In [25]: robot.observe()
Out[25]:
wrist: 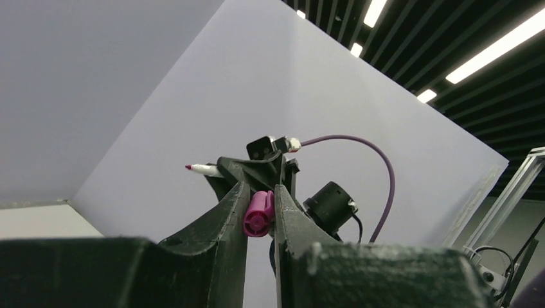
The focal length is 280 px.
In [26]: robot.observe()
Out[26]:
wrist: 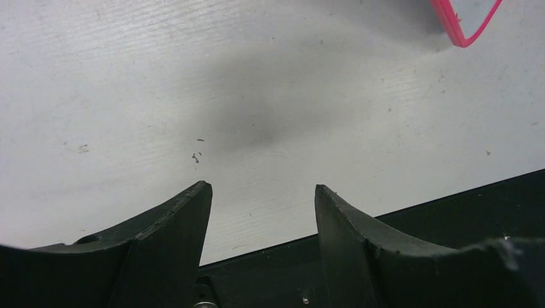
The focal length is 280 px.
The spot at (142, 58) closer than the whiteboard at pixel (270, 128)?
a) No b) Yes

b

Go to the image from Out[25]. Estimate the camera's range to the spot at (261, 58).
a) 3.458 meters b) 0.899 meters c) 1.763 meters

b

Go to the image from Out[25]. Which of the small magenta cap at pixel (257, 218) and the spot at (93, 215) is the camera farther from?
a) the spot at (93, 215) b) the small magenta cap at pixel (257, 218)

a

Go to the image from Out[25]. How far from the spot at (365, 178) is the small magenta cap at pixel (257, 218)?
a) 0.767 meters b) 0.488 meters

a

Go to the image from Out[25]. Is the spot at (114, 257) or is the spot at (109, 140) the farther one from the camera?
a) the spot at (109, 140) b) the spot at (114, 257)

a

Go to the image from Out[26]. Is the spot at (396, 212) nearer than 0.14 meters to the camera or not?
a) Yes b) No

b

